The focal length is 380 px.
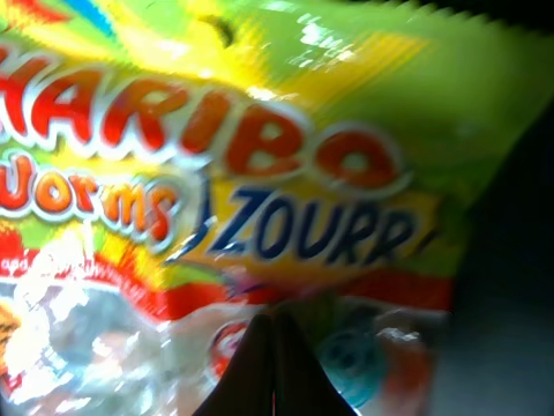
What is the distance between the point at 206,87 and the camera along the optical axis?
0.084 m

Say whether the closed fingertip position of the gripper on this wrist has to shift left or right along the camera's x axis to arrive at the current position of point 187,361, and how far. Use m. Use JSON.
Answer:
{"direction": "left", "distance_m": 0.020}

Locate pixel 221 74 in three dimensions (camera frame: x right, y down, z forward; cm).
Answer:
(-1.3, -3.0, 8.4)

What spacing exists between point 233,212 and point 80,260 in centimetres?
4.2

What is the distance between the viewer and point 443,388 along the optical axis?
100 millimetres

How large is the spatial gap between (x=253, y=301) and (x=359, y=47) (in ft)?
0.206

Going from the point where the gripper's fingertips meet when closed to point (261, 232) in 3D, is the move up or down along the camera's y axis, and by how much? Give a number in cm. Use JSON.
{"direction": "up", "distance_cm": 2.9}

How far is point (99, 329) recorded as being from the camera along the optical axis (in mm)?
96

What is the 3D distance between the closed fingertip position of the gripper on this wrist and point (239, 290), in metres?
0.016

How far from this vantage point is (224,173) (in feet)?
0.281

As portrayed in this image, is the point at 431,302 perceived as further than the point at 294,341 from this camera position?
Yes

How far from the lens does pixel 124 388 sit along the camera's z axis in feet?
0.317

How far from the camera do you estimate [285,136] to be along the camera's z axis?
84 millimetres

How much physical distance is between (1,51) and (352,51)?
0.083 metres

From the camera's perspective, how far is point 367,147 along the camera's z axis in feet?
0.279

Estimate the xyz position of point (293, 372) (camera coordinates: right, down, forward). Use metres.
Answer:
(0.003, 0.028, 0.064)

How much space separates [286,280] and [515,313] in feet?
0.195

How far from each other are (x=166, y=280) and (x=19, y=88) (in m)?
0.058

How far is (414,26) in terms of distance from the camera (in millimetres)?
81

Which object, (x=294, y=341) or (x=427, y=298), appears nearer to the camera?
(x=294, y=341)

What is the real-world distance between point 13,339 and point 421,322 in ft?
0.358

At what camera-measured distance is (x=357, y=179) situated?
0.087 metres

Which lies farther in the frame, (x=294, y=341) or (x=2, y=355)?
(x=2, y=355)

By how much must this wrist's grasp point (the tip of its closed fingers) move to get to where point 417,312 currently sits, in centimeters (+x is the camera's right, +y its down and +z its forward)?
(3.8, -0.8, 0.1)

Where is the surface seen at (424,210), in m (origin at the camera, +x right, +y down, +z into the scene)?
(0.035, 0.001, 0.090)
